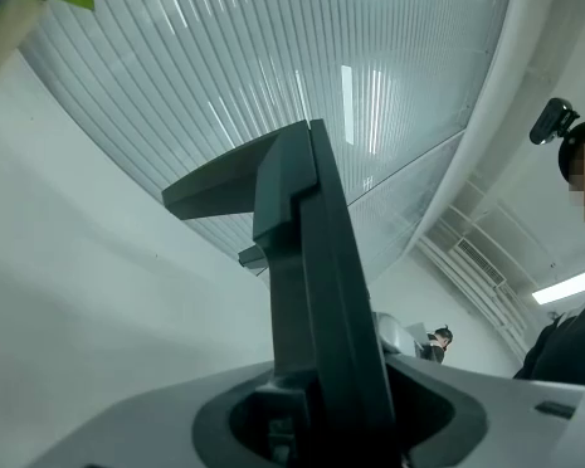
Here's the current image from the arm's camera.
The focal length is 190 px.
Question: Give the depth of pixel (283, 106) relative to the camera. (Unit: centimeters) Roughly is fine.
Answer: Roughly 41 cm from the viewpoint.

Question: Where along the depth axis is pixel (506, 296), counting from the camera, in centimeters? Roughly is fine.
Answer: 154 cm.

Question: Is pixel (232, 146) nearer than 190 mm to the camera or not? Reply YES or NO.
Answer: NO

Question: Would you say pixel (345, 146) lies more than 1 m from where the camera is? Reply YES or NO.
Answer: NO

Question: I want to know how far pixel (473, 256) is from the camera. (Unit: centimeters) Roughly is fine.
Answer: 178 cm from the camera.

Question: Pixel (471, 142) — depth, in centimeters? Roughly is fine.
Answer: I'd estimate 105 cm.

